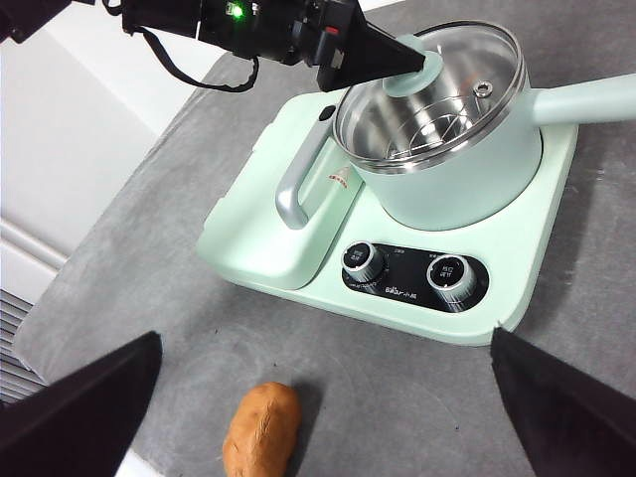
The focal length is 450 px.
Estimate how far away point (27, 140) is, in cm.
136.7
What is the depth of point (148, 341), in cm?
11.6
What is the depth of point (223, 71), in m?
1.01
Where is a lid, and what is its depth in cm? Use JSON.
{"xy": [392, 134], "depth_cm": 38.9}
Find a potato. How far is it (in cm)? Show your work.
Location: (259, 442)
Edges: (230, 422), (294, 444)
Span in pixels = sqrt((294 - 230)^2 + (444 - 422)^2) = 68 px
Real span ≈ 5.9 cm
Depth = focal length * real span / span in pixels = 450 * 5.9 / 68 = 39.0 cm
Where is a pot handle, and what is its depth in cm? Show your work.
Location: (606, 99)
Edges: (582, 84), (587, 122)
Span in pixels = sqrt((587 - 582)^2 + (122 - 84)^2) = 38 px
Real span ≈ 2.7 cm
Depth = focal length * real span / span in pixels = 450 * 2.7 / 38 = 32.0 cm
